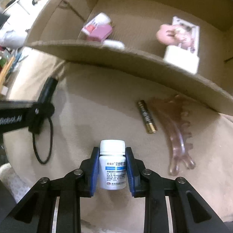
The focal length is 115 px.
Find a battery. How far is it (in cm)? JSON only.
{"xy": [147, 116], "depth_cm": 13.4}
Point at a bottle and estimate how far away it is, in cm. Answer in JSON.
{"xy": [113, 165], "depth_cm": 9.8}
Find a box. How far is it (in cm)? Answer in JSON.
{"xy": [132, 56], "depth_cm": 6.8}
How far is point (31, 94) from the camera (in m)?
0.174
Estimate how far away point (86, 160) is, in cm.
9.5
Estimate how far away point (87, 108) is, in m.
0.148
